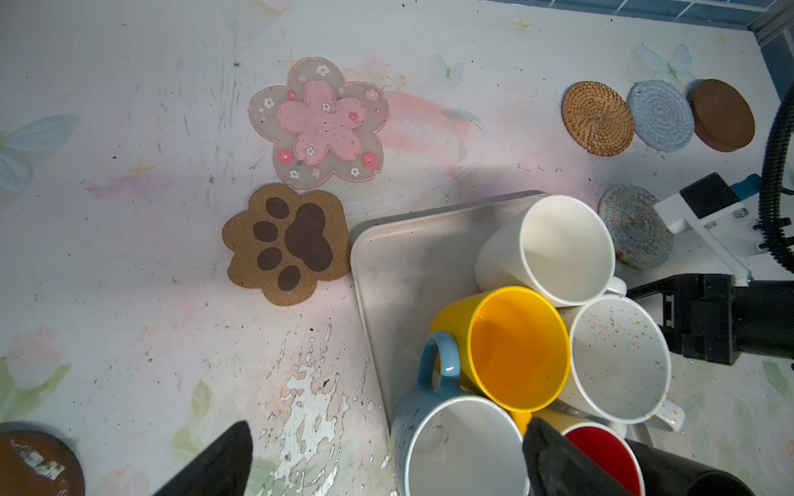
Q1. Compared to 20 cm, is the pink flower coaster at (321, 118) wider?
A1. no

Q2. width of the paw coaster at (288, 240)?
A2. 11.2 cm

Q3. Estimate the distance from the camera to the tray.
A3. 30.2 cm

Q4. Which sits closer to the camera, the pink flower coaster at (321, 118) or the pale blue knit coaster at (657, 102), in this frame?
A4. the pink flower coaster

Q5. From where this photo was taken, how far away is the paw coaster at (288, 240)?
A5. 28.3 cm

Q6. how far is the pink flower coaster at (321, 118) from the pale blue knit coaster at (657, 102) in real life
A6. 49.3 cm

